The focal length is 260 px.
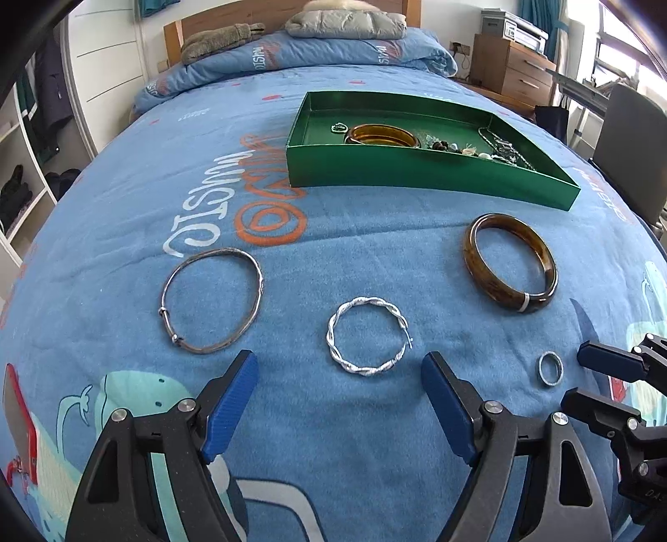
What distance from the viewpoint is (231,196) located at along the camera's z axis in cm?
18.7

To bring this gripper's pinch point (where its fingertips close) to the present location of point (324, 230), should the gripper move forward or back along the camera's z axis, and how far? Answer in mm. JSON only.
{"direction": "forward", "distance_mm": 30}

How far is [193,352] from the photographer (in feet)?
0.383

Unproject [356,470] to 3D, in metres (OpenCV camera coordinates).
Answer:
(0.007, 0.080, 0.089)

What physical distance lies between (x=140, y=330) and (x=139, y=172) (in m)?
0.279

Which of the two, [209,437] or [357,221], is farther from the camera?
[357,221]

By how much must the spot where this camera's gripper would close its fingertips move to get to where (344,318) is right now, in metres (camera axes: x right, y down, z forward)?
(0.003, -0.018, -0.003)

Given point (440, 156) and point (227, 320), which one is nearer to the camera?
point (227, 320)

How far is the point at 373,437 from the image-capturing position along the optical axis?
97 mm

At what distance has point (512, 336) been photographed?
0.382ft

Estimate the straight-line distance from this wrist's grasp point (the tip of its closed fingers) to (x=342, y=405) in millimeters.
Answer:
32

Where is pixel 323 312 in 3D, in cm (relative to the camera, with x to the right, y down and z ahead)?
(-0.8, 1.4, 13.0)

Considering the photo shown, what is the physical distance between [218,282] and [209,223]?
58mm

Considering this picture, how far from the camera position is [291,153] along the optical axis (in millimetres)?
165

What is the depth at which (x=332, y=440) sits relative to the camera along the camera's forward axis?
0.317 ft

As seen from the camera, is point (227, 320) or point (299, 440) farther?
point (227, 320)

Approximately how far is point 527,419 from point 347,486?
0.077 meters

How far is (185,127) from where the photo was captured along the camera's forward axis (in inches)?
13.73

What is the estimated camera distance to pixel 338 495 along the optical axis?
0.083 meters

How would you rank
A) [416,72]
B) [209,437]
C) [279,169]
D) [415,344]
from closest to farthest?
[209,437] < [415,344] < [279,169] < [416,72]

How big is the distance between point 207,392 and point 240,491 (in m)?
0.054

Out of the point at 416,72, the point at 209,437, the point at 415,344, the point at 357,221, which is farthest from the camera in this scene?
the point at 416,72

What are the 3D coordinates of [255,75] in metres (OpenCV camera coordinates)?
(-0.336, -0.842, 0.739)

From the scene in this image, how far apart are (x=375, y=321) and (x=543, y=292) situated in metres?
0.117

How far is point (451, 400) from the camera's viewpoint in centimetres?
7.8

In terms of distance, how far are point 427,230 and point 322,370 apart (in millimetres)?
111

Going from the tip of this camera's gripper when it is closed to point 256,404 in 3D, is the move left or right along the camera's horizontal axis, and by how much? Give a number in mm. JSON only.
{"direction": "left", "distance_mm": 38}
